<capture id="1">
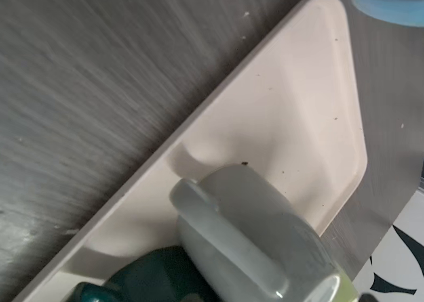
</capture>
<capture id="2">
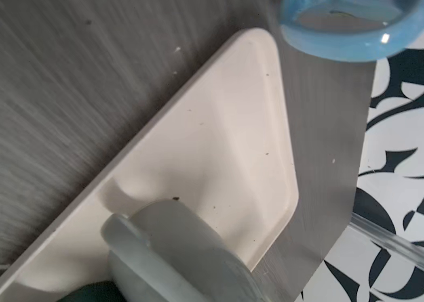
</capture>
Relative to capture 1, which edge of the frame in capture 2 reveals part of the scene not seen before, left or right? right
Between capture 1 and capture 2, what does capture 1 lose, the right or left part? right
